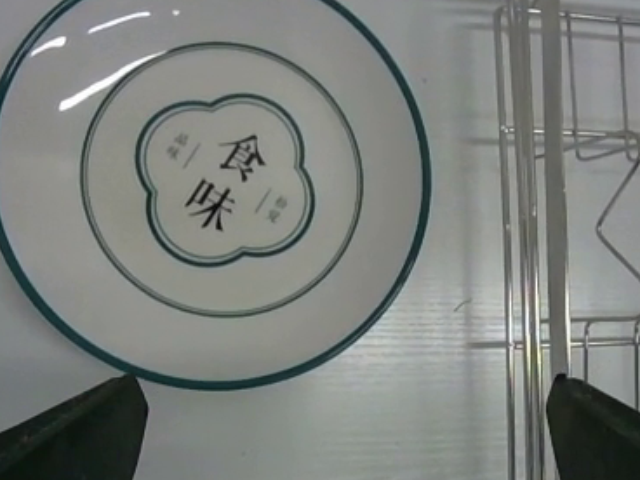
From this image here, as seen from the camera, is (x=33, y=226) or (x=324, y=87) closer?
(x=33, y=226)

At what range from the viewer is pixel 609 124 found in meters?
0.375

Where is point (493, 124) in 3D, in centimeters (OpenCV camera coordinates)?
(9.3, -6.1, 36.5)

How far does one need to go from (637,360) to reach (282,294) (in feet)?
0.649

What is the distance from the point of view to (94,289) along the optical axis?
0.320m

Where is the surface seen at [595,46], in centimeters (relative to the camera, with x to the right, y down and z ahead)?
(15.4, -10.8, 38.0)

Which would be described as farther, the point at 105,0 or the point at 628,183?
the point at 628,183

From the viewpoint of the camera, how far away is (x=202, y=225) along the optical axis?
0.333 metres

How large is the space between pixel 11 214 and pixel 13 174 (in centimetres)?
1.8

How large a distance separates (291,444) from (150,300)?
9.6 cm

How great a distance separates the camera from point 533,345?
350mm

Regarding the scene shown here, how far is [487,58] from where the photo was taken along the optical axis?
0.370 metres

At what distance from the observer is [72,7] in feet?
1.066

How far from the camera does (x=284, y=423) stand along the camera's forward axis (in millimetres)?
328

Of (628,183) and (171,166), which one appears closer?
(171,166)

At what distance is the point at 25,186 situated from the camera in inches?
12.65

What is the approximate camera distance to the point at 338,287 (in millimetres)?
335

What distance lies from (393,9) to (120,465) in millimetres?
293

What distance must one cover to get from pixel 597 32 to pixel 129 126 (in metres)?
0.257

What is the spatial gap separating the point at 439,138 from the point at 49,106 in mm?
188

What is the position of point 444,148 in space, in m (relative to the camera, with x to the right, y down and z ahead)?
(0.065, -0.047, 0.359)
